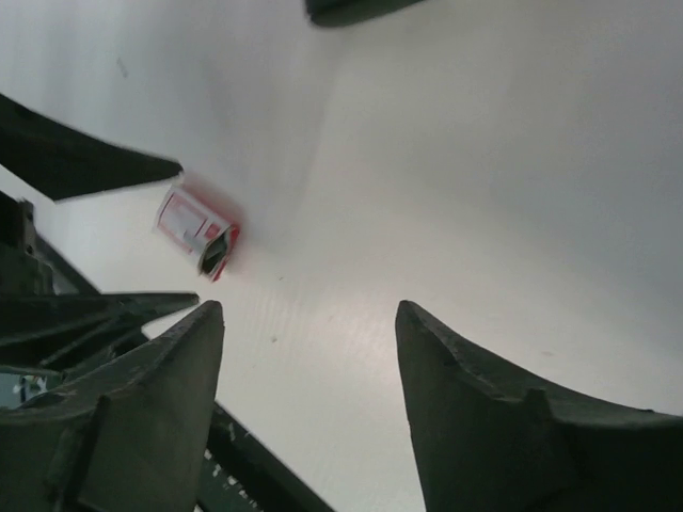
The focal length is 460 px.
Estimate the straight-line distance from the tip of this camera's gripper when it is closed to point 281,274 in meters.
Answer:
0.13

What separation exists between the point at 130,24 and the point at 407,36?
0.26 m

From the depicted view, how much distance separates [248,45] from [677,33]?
217 millimetres

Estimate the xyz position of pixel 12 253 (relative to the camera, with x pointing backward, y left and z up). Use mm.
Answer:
(-216, 163, 1)

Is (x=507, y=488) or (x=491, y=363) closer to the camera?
(x=507, y=488)

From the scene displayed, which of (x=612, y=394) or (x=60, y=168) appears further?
(x=60, y=168)

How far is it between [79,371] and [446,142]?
207mm

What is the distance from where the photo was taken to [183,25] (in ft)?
1.05

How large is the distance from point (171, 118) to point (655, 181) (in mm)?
299

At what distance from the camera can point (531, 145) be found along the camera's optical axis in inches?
7.36

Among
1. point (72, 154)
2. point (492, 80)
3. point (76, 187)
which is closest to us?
point (492, 80)

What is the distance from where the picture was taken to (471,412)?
0.08 metres

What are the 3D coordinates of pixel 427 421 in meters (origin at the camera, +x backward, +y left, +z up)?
(-0.109, -0.020, -0.039)

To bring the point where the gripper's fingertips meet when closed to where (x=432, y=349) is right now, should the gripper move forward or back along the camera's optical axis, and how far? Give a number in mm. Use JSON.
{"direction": "back", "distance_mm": 45}

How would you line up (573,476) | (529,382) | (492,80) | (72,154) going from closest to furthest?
(573,476)
(529,382)
(492,80)
(72,154)

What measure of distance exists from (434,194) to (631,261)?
0.08 m

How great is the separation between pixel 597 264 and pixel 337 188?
12.6 cm

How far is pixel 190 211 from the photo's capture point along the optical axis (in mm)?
301

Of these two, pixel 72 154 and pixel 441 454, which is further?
pixel 72 154

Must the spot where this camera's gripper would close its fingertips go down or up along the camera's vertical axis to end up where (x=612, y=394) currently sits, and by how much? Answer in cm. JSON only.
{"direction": "down", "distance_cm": 3.4}

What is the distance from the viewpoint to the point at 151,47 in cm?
34.5

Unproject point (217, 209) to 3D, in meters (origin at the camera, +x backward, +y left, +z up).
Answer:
(-0.306, 0.084, 0.031)

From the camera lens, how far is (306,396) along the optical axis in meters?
0.27

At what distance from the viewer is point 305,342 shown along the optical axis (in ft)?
0.87

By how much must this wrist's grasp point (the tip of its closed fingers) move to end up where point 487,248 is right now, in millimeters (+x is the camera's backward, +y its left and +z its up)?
(-50, -72, 21)

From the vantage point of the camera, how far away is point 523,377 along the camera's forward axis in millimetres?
89

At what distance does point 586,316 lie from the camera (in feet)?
0.58
